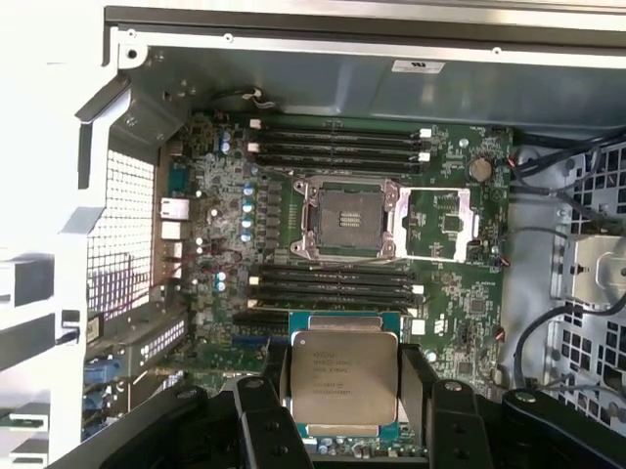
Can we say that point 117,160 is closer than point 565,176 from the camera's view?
Yes

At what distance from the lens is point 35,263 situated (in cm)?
35.4

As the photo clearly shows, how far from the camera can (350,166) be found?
1.126 feet

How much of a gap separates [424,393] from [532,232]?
0.31 metres

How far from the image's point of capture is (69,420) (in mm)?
204

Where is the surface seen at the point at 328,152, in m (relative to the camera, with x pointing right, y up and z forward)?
(0.013, 0.076, 0.343)

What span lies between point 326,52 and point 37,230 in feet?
1.11

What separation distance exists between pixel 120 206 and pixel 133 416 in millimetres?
202

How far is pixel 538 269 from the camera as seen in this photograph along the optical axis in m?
0.36

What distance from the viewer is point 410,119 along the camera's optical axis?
1.119 feet

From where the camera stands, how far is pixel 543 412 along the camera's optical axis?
0.10 meters

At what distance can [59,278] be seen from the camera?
0.20 m

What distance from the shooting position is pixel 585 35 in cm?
19.6

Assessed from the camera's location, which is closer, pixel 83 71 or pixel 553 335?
pixel 83 71

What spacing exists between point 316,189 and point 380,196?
57 millimetres

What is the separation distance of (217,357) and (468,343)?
8.79 inches

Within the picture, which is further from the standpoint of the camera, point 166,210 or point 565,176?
point 565,176

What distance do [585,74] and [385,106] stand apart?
5.32 inches

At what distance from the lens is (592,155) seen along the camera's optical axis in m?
0.34

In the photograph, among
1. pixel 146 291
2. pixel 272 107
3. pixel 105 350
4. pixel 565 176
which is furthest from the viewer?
pixel 565 176

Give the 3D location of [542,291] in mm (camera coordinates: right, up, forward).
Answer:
(218, -50, 366)

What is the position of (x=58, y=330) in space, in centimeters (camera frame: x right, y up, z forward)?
(-13.5, -4.8, 20.2)

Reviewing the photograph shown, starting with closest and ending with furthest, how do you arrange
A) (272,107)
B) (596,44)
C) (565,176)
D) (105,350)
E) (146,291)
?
(596,44), (105,350), (146,291), (272,107), (565,176)
